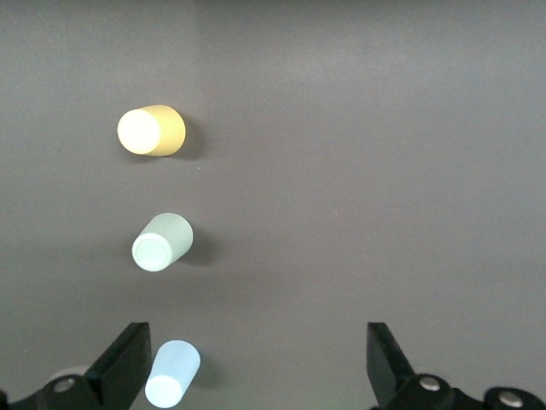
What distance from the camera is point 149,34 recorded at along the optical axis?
0.529 m

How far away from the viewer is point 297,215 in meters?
0.582

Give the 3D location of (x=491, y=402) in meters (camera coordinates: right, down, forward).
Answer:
(0.057, 0.051, 0.094)

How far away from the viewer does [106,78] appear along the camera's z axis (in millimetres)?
543

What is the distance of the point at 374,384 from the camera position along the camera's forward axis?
0.133 m

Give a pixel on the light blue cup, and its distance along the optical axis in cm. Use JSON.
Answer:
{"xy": [173, 374], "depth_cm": 55.7}

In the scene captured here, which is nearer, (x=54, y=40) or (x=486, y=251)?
(x=54, y=40)

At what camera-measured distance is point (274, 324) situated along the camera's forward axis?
0.623m

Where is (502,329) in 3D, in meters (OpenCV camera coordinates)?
(0.390, 0.211, 0.619)

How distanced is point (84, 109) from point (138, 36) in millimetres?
135

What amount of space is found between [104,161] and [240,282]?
0.286 meters

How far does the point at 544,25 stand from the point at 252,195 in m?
0.485

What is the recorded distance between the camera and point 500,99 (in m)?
0.541

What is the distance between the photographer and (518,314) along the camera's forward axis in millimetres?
613

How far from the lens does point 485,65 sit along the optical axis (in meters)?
0.531

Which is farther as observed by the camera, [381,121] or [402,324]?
[402,324]

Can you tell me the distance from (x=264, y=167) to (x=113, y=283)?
31.8 cm

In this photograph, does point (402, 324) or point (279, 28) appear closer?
point (279, 28)
